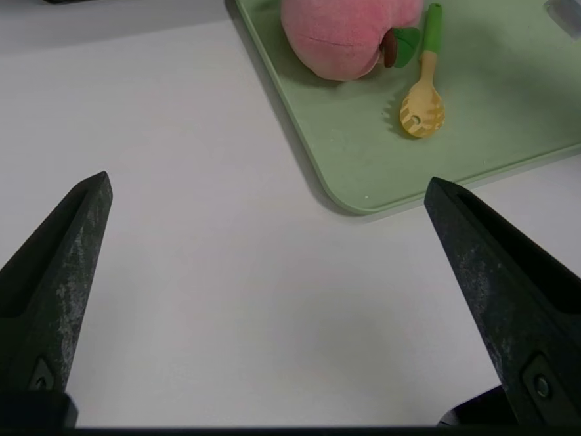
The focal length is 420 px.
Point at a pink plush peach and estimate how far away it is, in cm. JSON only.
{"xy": [347, 0], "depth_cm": 31.5}
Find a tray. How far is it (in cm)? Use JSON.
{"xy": [545, 93], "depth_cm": 41.3}
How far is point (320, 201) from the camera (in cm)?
33.3
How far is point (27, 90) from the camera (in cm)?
33.7
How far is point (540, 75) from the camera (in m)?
0.42
